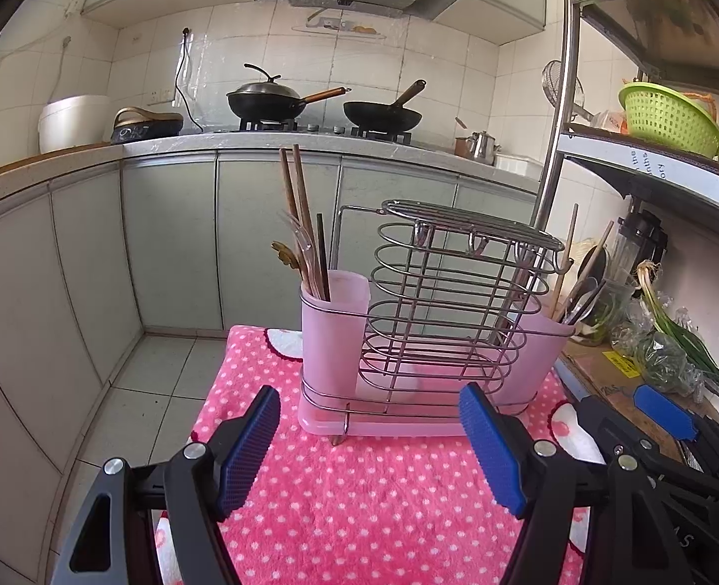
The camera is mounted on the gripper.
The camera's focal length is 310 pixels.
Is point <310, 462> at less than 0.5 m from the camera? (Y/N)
Y.
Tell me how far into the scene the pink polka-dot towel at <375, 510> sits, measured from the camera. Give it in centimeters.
I'd estimate 23.2 cm.
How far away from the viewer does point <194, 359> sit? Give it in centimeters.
Depth: 102.5 cm.
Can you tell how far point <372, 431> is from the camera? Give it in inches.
11.2 in or so.
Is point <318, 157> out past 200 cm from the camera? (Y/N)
N.
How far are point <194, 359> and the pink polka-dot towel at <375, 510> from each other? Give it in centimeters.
roughly 101.9 cm
